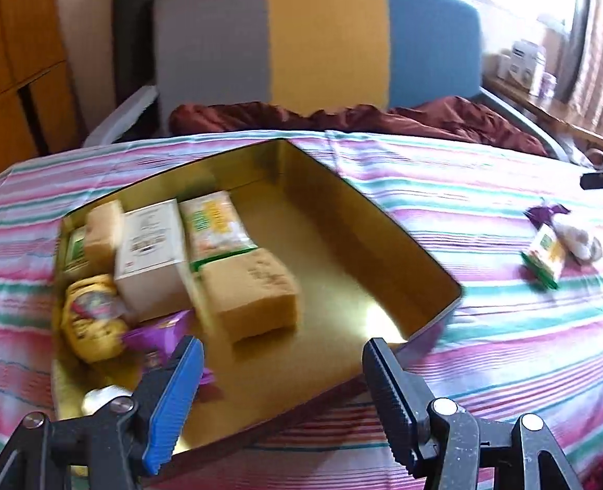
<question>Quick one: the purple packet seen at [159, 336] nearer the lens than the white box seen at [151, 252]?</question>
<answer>Yes.</answer>
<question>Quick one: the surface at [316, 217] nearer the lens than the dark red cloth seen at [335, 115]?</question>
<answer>Yes.</answer>
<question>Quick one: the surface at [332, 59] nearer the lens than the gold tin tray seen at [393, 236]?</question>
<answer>No.</answer>
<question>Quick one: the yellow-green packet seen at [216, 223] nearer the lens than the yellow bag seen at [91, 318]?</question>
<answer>No.</answer>
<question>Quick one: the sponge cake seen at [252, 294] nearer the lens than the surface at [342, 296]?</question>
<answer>Yes.</answer>
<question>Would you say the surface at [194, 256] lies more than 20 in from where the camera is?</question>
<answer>No.</answer>
